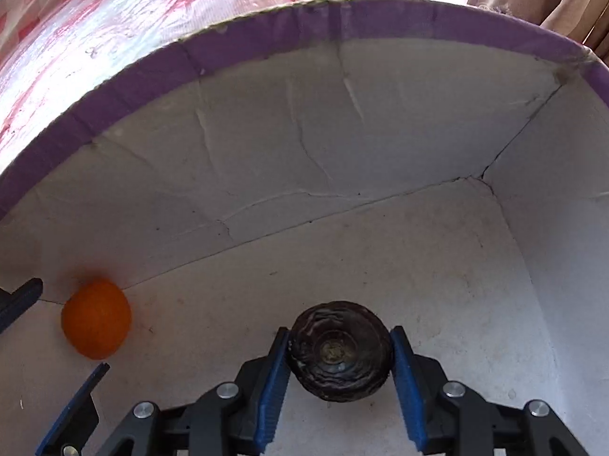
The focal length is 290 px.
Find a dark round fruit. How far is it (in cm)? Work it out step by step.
Position in the image: (339, 344)
Edge pixels: (288, 351), (392, 351)
Span in the image = 392 − 288 = 104 px
Physical span ≈ 3.8 cm
Depth = focal length × physical span / span in the image = 290 × 3.8 / 104 = 10.6 cm
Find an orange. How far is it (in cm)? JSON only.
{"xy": [97, 314], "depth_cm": 10.3}
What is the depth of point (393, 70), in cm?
7.6
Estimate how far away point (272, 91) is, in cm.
7.2
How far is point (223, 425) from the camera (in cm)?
6.2
